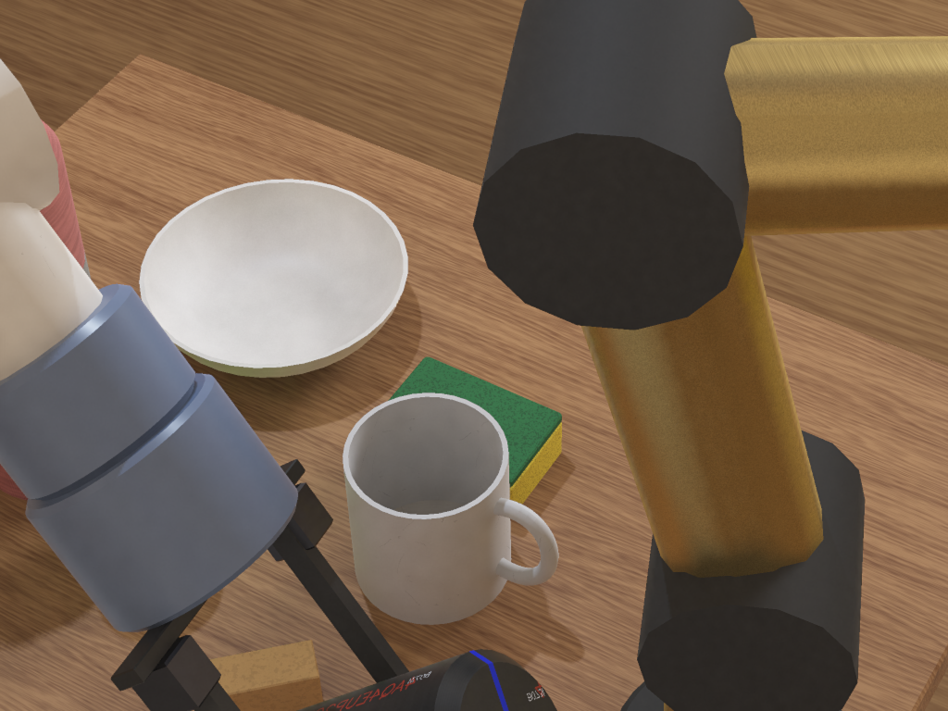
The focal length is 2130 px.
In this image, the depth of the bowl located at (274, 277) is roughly 4.6 feet.
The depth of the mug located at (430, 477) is 4.1 feet.
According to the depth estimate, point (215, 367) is 4.3 feet from the camera.
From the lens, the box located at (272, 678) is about 3.8 feet away.
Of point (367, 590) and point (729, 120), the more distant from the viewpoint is point (367, 590).
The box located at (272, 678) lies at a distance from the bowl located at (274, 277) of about 1.1 feet.
